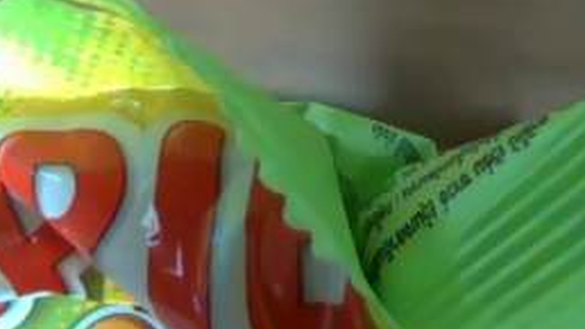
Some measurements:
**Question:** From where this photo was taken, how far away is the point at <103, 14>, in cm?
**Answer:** 11.4 cm

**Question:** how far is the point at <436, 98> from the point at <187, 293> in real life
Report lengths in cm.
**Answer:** 20.6 cm

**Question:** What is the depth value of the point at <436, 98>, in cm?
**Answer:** 27.9 cm

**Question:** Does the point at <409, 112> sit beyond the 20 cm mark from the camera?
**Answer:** Yep

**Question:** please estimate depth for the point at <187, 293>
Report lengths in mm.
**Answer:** 89 mm

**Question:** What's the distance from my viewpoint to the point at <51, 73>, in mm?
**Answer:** 112 mm

